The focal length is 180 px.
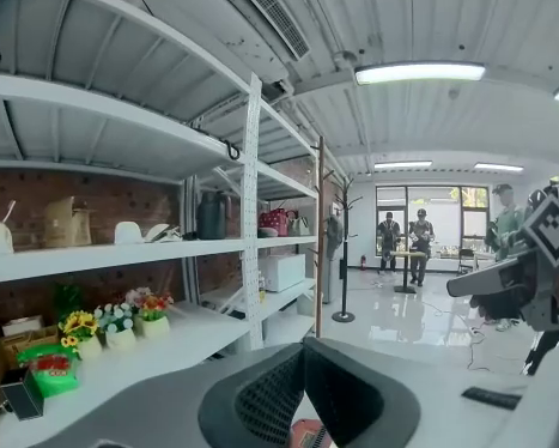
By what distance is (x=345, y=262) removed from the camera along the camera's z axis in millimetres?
2031

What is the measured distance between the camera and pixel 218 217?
787mm

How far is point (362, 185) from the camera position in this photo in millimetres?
5071

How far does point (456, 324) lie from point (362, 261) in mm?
3435

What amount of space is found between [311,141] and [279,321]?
2580 mm

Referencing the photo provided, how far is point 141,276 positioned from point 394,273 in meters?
5.150

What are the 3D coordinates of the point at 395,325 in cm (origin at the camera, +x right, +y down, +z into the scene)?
(133.6, 114.2, 162.0)

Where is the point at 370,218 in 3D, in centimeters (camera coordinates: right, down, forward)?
(261.8, -21.7, 488.2)

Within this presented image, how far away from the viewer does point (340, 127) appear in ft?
9.433

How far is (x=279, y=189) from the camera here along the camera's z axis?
1.581 meters

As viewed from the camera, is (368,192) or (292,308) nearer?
(292,308)

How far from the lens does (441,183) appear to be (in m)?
4.132

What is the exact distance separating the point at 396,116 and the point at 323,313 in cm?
311.6

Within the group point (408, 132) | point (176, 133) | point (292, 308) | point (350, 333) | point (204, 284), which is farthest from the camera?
point (408, 132)

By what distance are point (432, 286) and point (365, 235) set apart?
235.4cm

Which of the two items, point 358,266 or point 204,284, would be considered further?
point 358,266

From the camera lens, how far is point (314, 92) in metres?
1.861

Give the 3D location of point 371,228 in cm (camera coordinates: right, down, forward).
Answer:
(264.8, 6.2, 483.9)

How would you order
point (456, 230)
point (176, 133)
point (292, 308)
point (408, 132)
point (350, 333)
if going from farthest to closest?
point (456, 230), point (408, 132), point (292, 308), point (350, 333), point (176, 133)

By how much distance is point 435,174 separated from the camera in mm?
4195

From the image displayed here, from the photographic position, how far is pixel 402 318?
5.778ft

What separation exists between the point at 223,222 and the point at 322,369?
0.789 metres

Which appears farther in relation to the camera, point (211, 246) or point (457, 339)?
point (457, 339)
